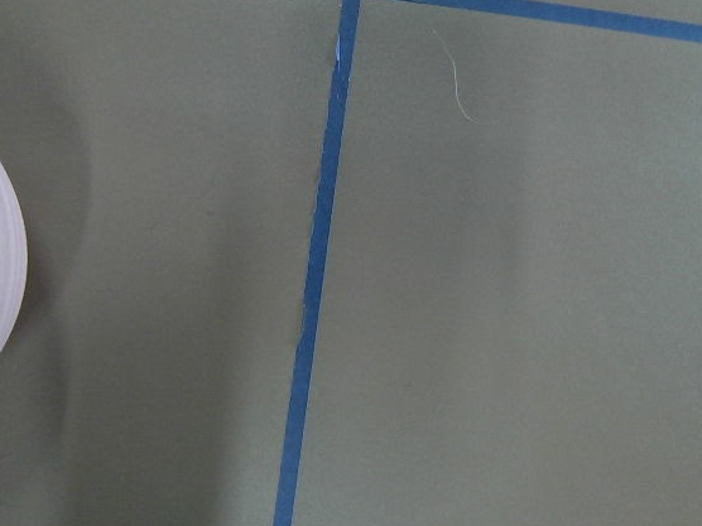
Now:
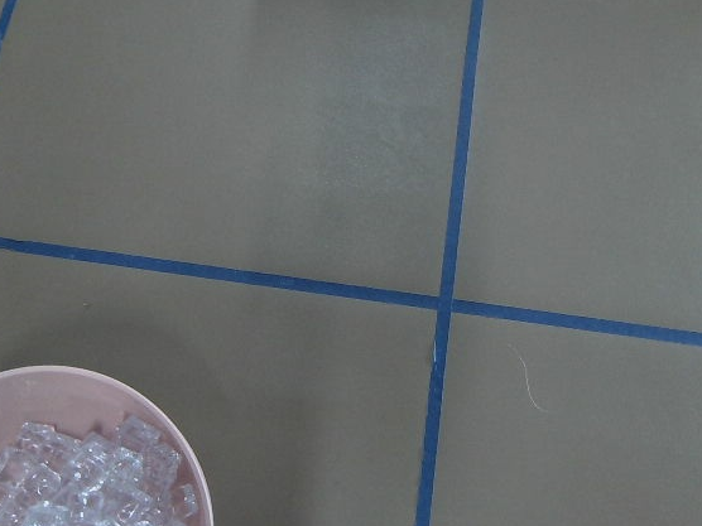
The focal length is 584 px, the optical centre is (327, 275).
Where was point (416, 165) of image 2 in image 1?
out of view
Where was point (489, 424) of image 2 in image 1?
[404, 139]
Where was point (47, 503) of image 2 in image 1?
out of view
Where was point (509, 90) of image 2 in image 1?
out of view
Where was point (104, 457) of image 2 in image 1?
out of view
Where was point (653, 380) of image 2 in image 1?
[615, 82]
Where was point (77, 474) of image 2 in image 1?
out of view
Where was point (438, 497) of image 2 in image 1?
[338, 228]
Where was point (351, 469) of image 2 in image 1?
[229, 197]
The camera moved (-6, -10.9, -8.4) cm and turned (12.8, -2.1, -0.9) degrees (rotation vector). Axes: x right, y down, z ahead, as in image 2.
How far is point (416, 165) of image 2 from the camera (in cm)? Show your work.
Match in image 1: out of view, so can't triangulate
Depth by eye ≈ 47.1 cm
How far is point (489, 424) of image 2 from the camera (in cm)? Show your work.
Match in image 1: (404, 139)
Lens distortion: small
Without the rotation = (404, 139) rotated by (-12.8, 2.1, 0.9) degrees = (425, 273)
Parallax in y = 273 - 424 = -151 px
Pixels from centre = 273 - 275 = -2 px
Depth = (focal length · move down - pixels from centre · move ahead) / parallax = (584 · (-10.9) - (-2) · (-8.4)) / (-151) = (-6365.6 - 16.8) / (-151) = -6382.4 / (-151) = 42.3 cm
